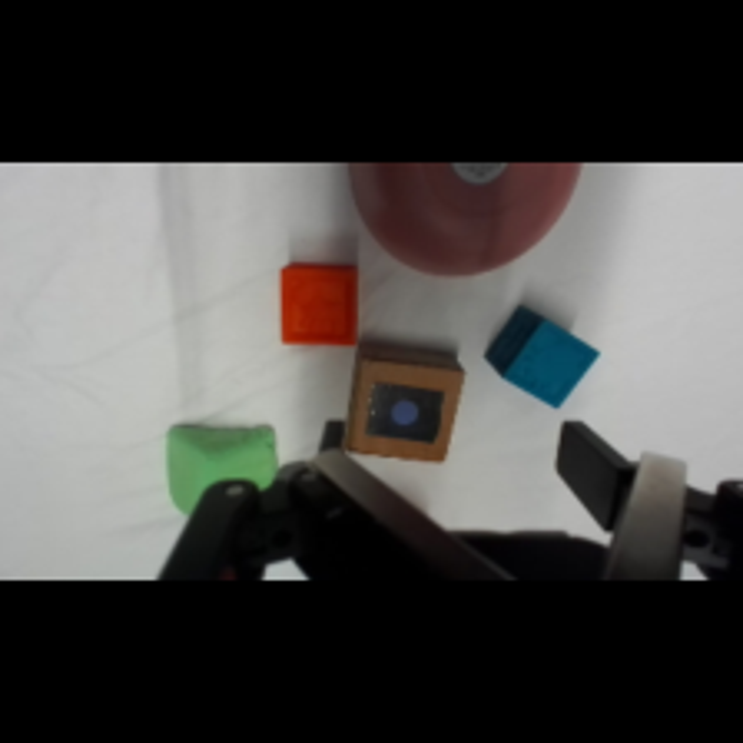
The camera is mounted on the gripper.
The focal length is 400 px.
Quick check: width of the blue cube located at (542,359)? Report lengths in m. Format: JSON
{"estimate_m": 0.07}

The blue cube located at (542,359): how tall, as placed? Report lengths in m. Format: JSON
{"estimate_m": 0.05}

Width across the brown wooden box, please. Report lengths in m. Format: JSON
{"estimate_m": 0.09}

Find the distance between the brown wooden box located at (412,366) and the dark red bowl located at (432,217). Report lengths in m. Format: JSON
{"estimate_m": 0.11}

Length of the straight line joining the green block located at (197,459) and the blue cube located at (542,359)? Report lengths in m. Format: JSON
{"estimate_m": 0.30}

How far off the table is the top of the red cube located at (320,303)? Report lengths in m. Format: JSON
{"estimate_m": 0.05}

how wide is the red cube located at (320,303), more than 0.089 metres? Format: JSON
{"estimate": false}

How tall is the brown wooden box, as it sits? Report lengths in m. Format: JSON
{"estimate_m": 0.04}

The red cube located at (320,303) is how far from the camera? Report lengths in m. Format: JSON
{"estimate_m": 0.30}

